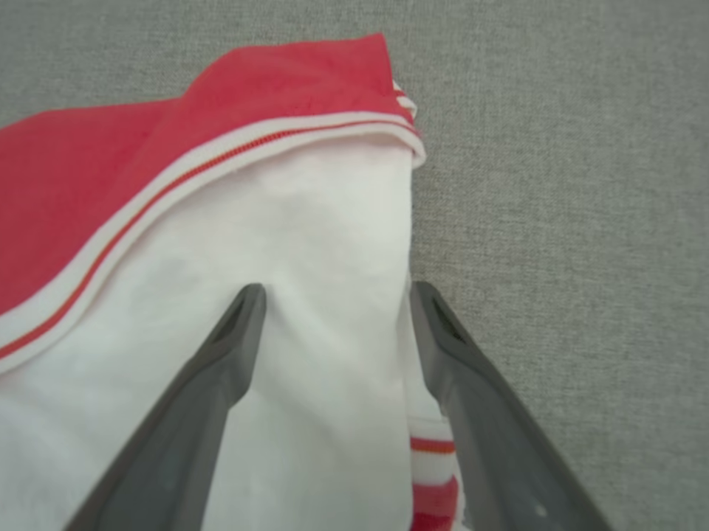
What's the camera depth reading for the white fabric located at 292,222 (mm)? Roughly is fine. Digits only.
111

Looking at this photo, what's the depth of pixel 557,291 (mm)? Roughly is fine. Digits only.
128

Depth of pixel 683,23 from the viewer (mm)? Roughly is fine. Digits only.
155

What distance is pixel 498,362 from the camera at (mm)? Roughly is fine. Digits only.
124

